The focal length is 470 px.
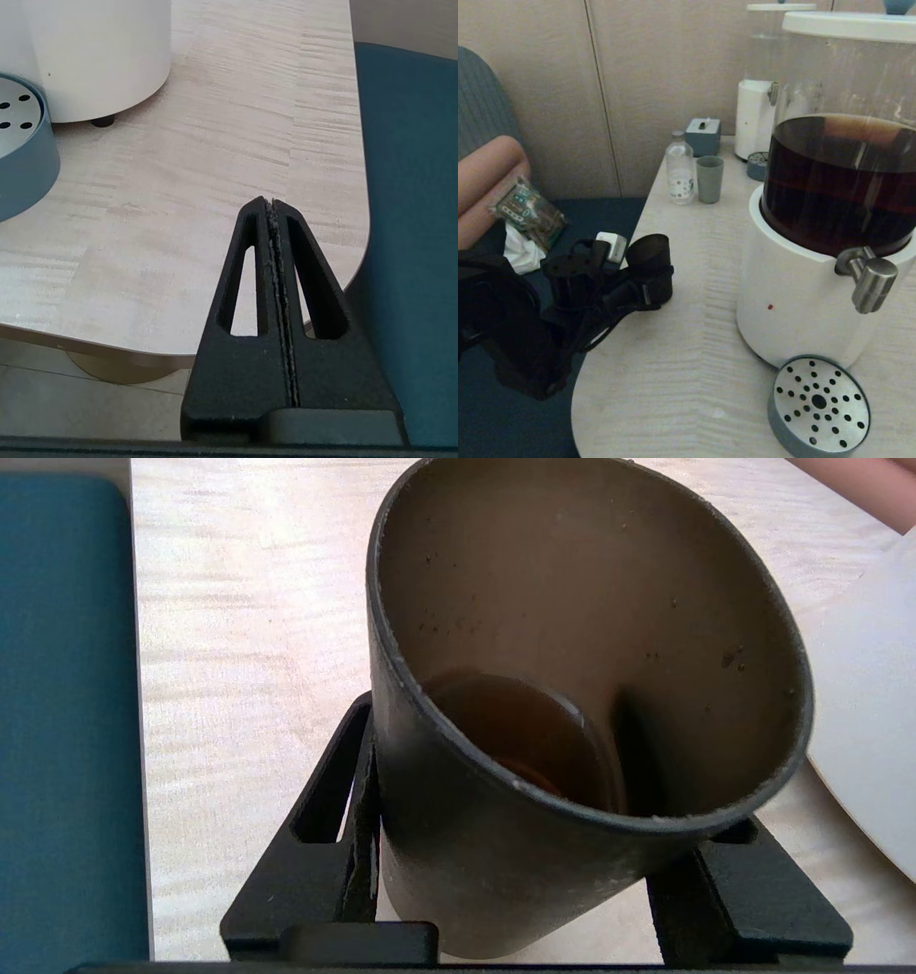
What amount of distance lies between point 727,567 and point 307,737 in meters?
0.140

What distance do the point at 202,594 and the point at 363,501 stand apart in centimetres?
12.0

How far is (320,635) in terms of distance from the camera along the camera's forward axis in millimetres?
203

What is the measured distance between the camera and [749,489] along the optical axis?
41.2 centimetres

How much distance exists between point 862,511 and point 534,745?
526 mm

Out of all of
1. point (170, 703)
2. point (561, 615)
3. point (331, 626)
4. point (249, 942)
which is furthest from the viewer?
point (331, 626)

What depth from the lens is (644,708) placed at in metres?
0.100

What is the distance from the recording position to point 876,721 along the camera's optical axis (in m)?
0.189

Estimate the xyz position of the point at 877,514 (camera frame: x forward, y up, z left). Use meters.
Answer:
(0.449, 0.199, -0.405)

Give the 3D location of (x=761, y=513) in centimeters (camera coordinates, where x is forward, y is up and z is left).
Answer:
(38.1, 17.1, -24.9)

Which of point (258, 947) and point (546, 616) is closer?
point (258, 947)

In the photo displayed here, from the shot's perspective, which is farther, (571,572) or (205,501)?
(205,501)

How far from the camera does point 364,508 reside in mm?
275

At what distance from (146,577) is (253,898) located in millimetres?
193

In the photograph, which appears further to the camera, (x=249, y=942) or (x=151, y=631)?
(x=151, y=631)

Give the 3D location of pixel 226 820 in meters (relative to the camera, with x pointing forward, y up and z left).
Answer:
(0.145, -0.030, 0.072)

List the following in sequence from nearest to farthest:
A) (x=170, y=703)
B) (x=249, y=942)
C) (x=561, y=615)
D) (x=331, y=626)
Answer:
(x=249, y=942) → (x=561, y=615) → (x=170, y=703) → (x=331, y=626)

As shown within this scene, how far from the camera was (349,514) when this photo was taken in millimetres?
266

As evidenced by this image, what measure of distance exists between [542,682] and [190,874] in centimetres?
11.3

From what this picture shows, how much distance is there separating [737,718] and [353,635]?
0.541ft

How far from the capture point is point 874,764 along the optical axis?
184mm

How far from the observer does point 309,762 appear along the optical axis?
0.538ft

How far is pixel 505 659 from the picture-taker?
115 millimetres
